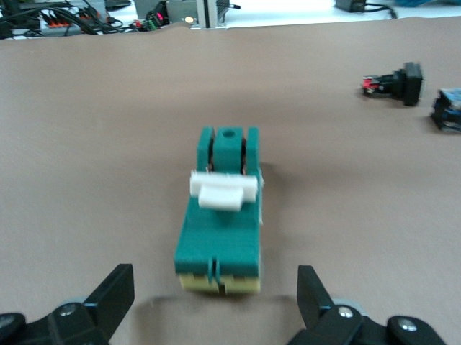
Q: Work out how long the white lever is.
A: About 1.5 in.
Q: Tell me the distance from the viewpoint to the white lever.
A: About 6.2 in.
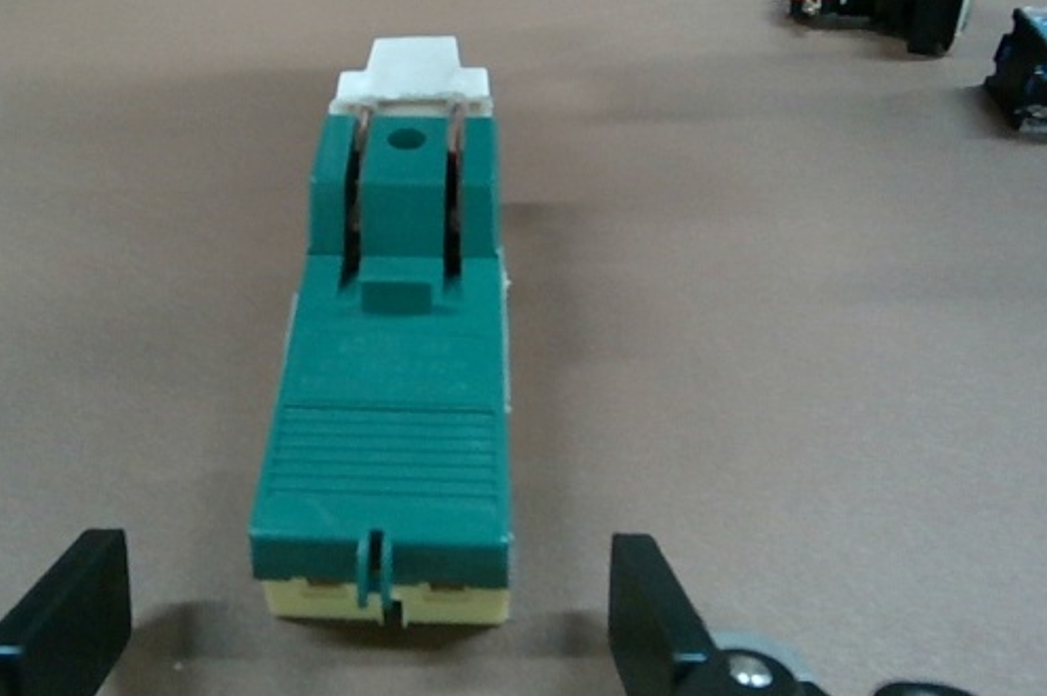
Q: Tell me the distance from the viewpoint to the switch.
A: About 6.0 in.
